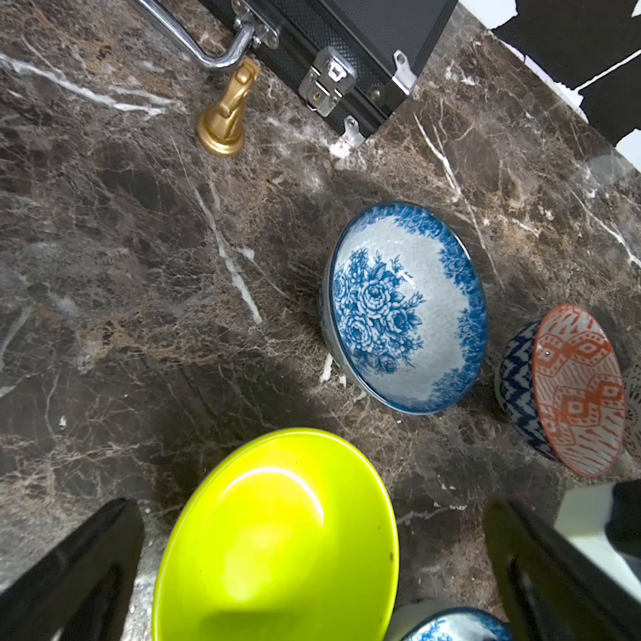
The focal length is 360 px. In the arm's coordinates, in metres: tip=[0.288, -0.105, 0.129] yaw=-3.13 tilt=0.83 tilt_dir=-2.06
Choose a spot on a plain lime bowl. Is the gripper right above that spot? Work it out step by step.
Plain lime bowl: pixel (281, 559)
Going straight down, the gripper lands at: (213, 458)
Offset right in the image ≈ 0.037 m
Offset up in the image ≈ -0.049 m
Image right, in the arm's axes = (cos(yaw), sin(yaw)) = (cos(-3.13), sin(-3.13)) = (-1.000, -0.012)
Image up, in the arm's axes = (-sin(yaw), cos(yaw)) = (0.012, -1.000)
Move = offset right · image right + offset up · image up = 0.037 · (-1.000, -0.012) + (-0.049) · (0.012, -1.000) = (-0.038, 0.049) m
Goal = tip + move = (0.288, -0.105) + (-0.038, 0.049) = (0.250, -0.056) m
Length of the move = √((-0.038)² + 0.049²) = 0.062 m
Lined up (within 0.02 m)? 0.062 ≥ 0.02, so no
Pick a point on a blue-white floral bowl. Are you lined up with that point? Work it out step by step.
Blue-white floral bowl: pixel (402, 303)
Going straight down, the gripper lands at: (213, 458)
Offset right in the image ≈ 0.122 m
Offset up in the image ≈ 0.092 m
Image right, in the arm's axes = (cos(yaw), sin(yaw)) = (cos(-3.13), sin(-3.13)) = (-1.000, -0.012)
Image up, in the arm's axes = (-sin(yaw), cos(yaw)) = (0.012, -1.000)
Move = offset right · image right + offset up · image up = 0.122 · (-1.000, -0.012) + 0.092 · (0.012, -1.000) = (-0.121, -0.093) m
Goal = tip + move = (0.288, -0.105) + (-0.121, -0.093) = (0.167, -0.198) m
Length of the move = √((-0.121)² + (-0.093)²) = 0.153 m
Lined up (within 0.02 m)? 0.153 ≥ 0.02, so no
